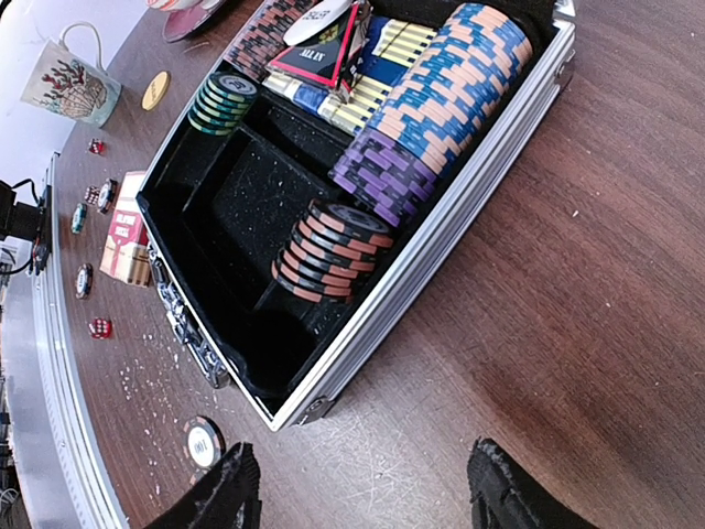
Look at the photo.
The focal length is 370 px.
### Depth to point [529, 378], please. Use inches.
Its depth is about 5.0 inches.

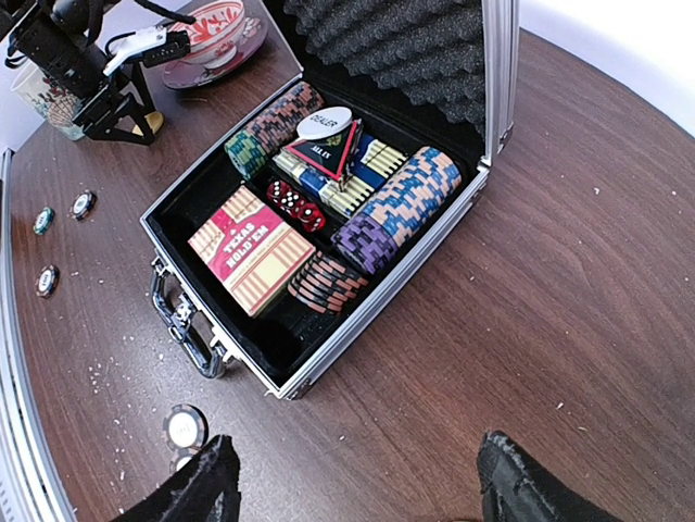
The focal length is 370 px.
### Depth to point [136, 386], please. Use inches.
Its depth is about 10.2 inches.

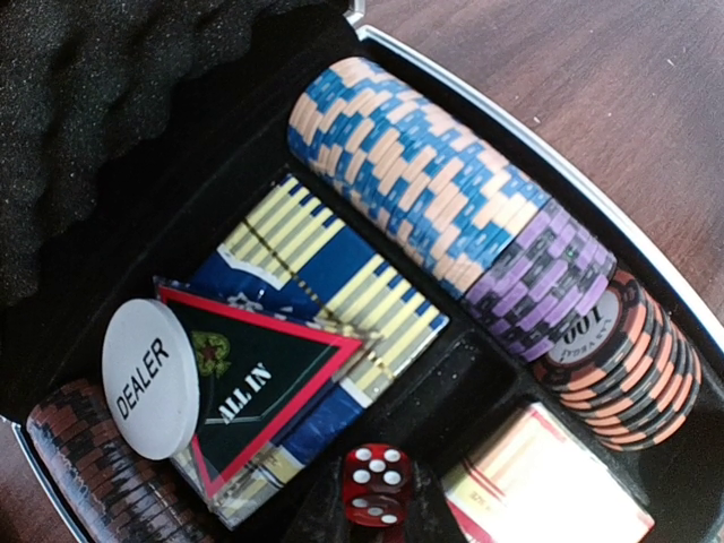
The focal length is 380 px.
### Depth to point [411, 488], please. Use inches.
Its depth is about 3.2 inches.

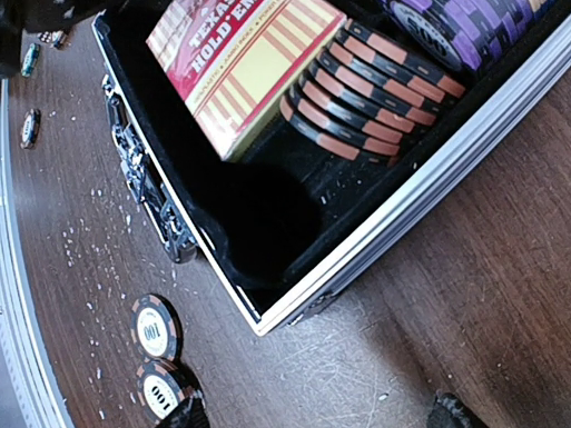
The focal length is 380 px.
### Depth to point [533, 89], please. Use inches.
Its depth is about 3.1 inches.

